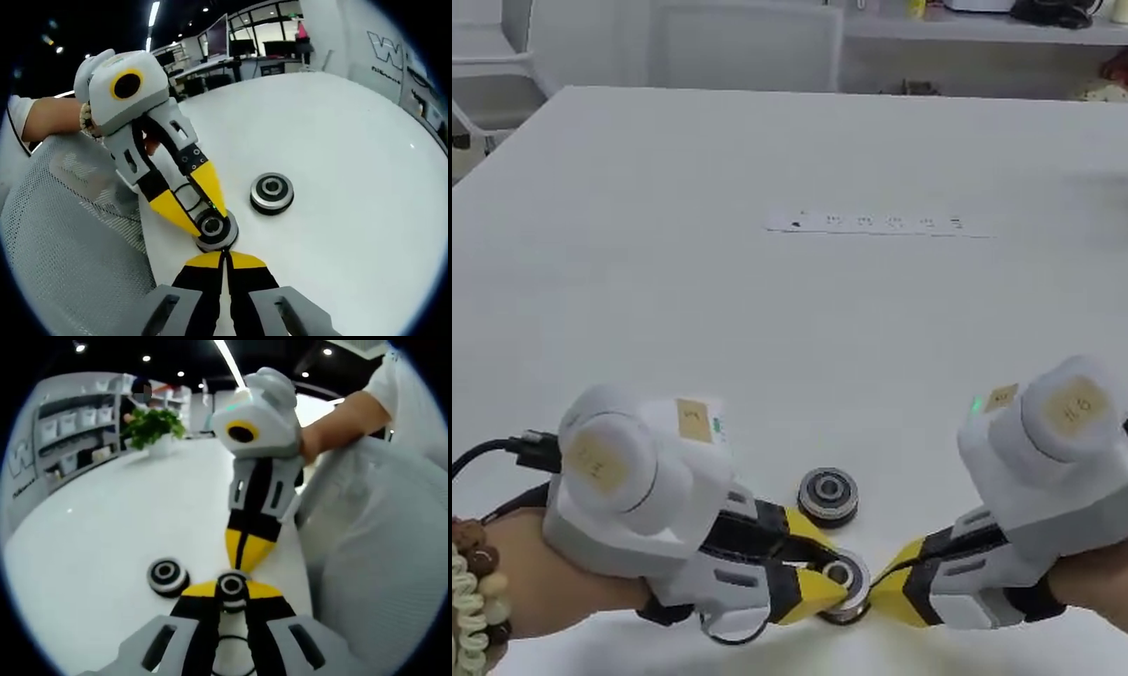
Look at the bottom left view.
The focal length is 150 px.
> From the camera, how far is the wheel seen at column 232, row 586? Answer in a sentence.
Its depth is about 12.2 cm.
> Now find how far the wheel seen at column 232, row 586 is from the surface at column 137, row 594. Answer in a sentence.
My estimate is 10.3 cm.
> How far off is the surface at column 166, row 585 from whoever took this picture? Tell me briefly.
Somewhere near 11.7 cm.
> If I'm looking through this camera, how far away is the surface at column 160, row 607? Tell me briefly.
11.3 cm.
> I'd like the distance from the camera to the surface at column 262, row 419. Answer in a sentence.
It's about 9.4 cm away.
